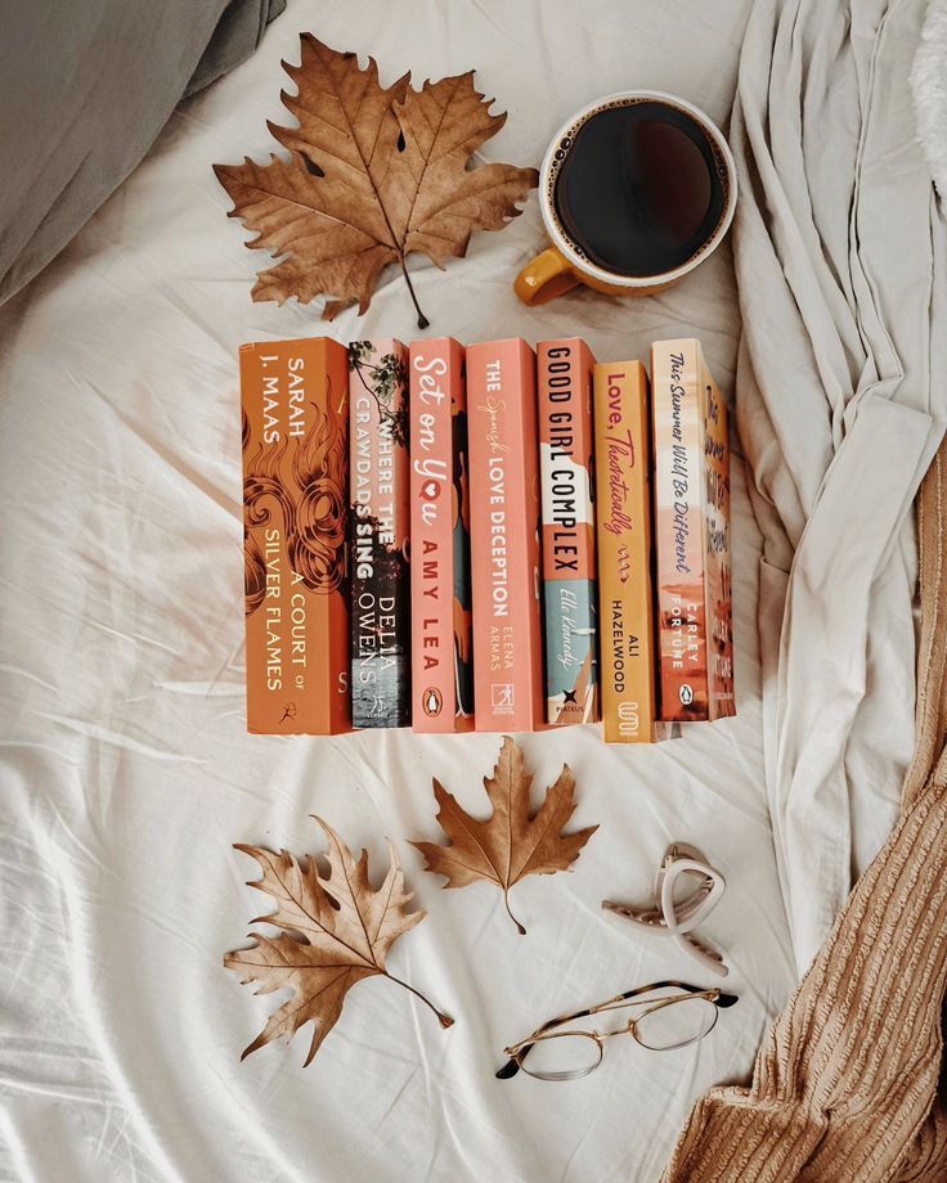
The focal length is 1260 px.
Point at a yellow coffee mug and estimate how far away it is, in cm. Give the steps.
Location: (570, 255)
Endpoints: (524, 301), (709, 118)
Apparent size = sqrt((709 - 524)**2 + (301 - 118)**2) = 260 px
Actual size ~ 13.6 cm
Distance from the camera = focal length * actual size / apparent size = 1260 * 13.6 / 260 = 65.9 cm
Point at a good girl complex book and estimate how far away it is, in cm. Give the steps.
Location: (568, 526)
Endpoints: (564, 341), (571, 719)
Apparent size = sqrt((571 - 564)**2 + (719 - 341)**2) = 378 px
Actual size ~ 18.4 cm
Distance from the camera = focal length * actual size / apparent size = 1260 * 18.4 / 378 = 61.3 cm
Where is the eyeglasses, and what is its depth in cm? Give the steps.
Location: (643, 1025)
Endpoints: (497, 1074), (734, 994)
Apparent size = sqrt((734 - 497)**2 + (1074 - 994)**2) = 250 px
Actual size ~ 13.5 cm
Distance from the camera = focal length * actual size / apparent size = 1260 * 13.5 / 250 = 68.0 cm
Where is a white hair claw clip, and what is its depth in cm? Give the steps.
Location: (681, 903)
Endpoints: (672, 842), (703, 967)
Apparent size = sqrt((703 - 672)**2 + (967 - 842)**2) = 129 px
Actual size ~ 6.8 cm
Distance from the camera = focal length * actual size / apparent size = 1260 * 6.8 / 129 = 66.4 cm
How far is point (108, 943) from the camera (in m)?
0.686
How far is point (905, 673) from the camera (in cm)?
65.8
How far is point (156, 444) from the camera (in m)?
0.705
